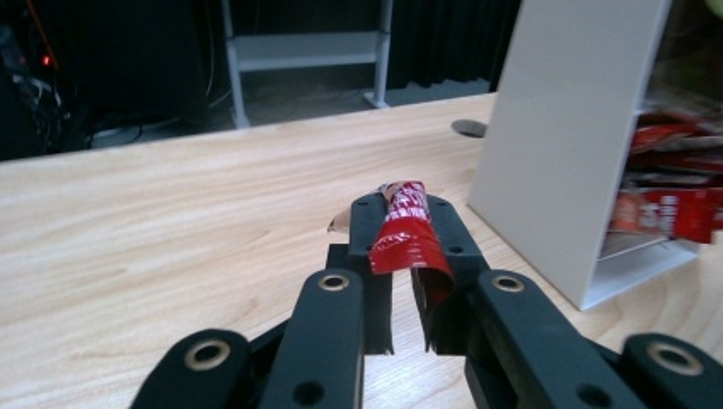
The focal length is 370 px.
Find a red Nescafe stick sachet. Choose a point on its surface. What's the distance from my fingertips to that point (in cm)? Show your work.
Where the fingertips would meet: pixel (393, 229), depth ≈ 11.4 cm
Red Nescafe stick sachet: pixel (404, 249), depth ≈ 8.0 cm
Forward = object depth - fingertip depth = 8.0 - 11.4 = -3.4 cm
Right of the fingertips ≈ 0.0 cm
Down from the fingertips ≈ 0.2 cm
Straight-line distance = √(forward² + right² + down²) = √((-3.4)² + 0.0² + 0.2²) = 3.4 cm
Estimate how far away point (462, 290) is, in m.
0.079
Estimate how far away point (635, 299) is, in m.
0.257
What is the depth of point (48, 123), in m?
1.292
